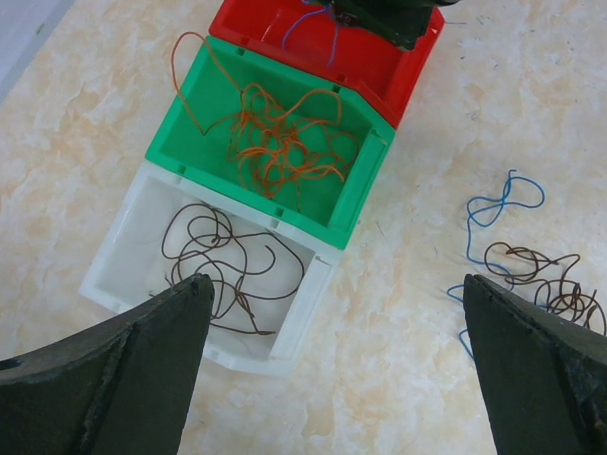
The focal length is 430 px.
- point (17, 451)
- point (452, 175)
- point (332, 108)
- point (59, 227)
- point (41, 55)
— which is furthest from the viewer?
point (41, 55)

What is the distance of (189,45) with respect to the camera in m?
0.465

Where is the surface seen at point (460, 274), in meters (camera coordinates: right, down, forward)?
(0.148, 0.044, 0.397)

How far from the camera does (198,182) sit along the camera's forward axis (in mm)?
359

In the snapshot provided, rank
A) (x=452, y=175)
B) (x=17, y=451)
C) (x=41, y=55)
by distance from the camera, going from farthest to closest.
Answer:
(x=41, y=55)
(x=452, y=175)
(x=17, y=451)

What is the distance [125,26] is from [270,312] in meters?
0.344

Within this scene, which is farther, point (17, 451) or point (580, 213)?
point (580, 213)

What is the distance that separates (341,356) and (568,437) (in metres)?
0.335

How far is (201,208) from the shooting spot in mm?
436

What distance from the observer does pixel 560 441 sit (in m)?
0.080

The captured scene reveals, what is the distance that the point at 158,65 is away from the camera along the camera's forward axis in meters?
0.467

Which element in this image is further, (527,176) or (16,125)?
(16,125)

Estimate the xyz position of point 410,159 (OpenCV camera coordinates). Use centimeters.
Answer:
(10.5, -6.7, 41.8)

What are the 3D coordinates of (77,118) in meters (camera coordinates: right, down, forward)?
(-0.237, -0.115, 0.470)

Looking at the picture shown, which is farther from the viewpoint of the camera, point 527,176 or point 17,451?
point 527,176

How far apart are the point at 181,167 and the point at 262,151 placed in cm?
9.2

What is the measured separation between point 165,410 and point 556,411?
0.091 metres

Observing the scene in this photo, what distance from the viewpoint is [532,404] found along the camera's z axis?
9.1 cm

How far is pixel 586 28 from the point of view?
41.2 cm

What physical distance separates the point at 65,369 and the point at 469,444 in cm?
39.5

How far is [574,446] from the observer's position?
0.243 feet

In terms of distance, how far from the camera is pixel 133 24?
1.568ft

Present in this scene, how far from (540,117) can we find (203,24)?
360 mm
